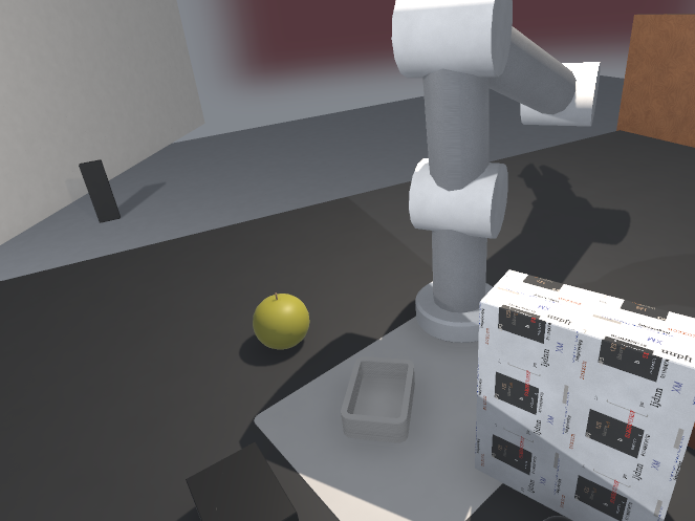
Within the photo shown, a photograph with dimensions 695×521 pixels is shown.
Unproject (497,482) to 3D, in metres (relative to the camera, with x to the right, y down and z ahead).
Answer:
(0.150, 0.222, 0.497)

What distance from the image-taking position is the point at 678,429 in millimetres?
349

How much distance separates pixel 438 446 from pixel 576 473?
151mm

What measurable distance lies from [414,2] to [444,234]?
27.9 centimetres

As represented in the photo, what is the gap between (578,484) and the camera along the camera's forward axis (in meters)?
0.433

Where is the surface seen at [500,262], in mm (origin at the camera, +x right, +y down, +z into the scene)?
(271, 3, 865)

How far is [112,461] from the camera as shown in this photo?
0.570m

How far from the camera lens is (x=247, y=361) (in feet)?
2.298

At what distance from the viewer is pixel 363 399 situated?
60.9cm

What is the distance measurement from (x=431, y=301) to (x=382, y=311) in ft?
0.289

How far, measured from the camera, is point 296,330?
68.1 cm

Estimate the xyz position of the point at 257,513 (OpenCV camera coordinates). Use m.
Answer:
(-0.081, 0.227, 0.450)

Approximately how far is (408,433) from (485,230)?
0.842 feet

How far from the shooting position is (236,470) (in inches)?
19.38

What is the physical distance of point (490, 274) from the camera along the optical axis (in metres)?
0.835

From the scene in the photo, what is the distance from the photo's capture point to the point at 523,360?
1.346 feet
